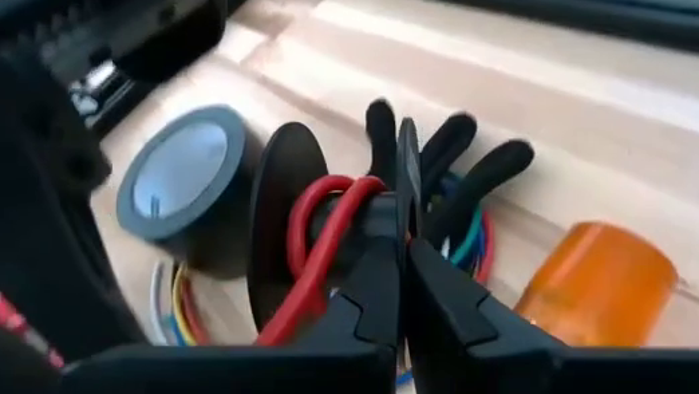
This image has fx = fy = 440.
Which of the two, the point at (58, 331) or the point at (331, 160), is further from the camera?

The point at (331, 160)

Ranking the point at (265, 264) and the point at (638, 95) by distance from the camera, which comes out farther?

The point at (638, 95)

Relative to the camera, is the point at (172, 329) farther off than the point at (600, 102)?

Yes

Can you tell how far the point at (230, 152) is from the camera?

About 276mm

Report the point-to-point distance between the point at (638, 95) and the point at (58, 331).

About 304mm

Q: distance between the point at (600, 102) and the point at (331, 160)?

About 189mm

how far the point at (172, 329) from the point at (230, 152)

About 139mm

